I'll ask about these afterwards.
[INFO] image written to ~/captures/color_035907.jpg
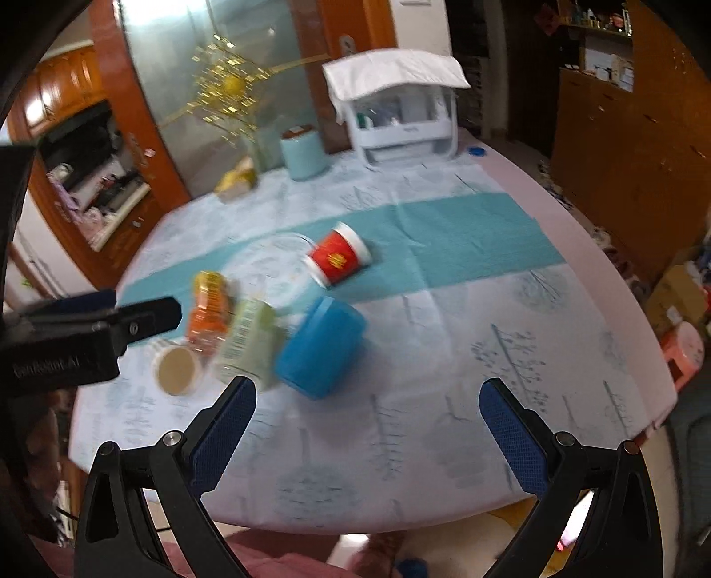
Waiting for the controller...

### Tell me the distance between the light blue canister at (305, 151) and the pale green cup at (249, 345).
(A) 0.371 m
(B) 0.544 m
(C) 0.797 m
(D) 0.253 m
B

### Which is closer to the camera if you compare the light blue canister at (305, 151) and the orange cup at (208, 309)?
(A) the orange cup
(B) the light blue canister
A

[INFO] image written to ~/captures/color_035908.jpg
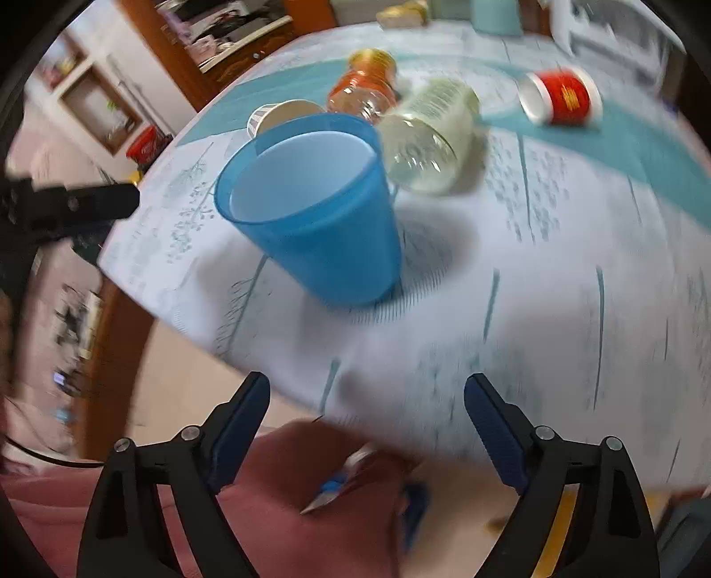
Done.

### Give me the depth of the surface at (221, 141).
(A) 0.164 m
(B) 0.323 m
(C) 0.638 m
B

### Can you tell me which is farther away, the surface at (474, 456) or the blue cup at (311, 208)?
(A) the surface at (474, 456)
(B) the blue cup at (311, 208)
A

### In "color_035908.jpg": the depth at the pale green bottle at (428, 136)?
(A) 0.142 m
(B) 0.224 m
A

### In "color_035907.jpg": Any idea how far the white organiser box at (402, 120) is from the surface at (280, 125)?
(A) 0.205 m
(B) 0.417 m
B

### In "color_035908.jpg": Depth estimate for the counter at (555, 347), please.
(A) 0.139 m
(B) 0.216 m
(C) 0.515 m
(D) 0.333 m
A

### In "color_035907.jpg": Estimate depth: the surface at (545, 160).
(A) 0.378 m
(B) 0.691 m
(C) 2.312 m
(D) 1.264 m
C

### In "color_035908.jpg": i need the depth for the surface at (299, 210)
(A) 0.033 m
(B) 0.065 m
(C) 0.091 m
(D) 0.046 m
C

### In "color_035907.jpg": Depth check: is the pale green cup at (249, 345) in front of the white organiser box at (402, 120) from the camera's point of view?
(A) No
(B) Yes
B

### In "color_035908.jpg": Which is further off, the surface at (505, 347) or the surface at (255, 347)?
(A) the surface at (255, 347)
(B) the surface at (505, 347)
A

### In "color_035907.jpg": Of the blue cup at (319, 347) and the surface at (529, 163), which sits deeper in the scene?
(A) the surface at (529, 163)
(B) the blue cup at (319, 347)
A

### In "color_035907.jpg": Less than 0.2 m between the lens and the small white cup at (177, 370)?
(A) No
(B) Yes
A

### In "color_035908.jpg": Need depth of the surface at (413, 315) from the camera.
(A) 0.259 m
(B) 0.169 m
B

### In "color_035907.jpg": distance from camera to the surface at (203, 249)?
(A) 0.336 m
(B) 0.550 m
B

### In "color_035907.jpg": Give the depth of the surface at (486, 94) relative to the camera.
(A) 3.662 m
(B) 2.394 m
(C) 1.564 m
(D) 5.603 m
B

